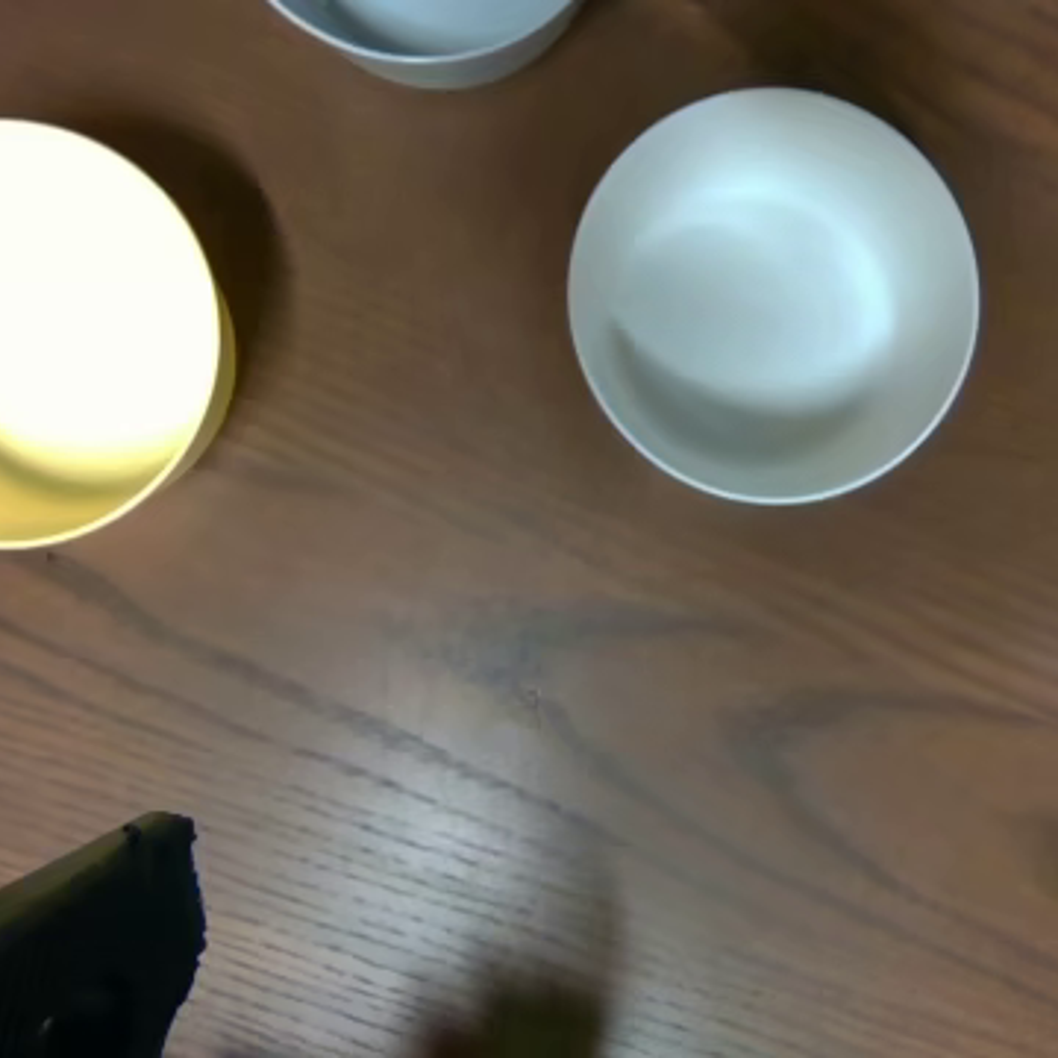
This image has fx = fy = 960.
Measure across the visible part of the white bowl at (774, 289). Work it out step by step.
Actual size ≈ 12.0 cm
Opposite edges: (619, 163), (929, 429)
Apparent size = √((929 - 619)² + (429 - 163)²) = 408 px
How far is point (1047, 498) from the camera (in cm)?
32.7
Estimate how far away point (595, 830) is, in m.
0.320
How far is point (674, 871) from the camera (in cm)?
32.2
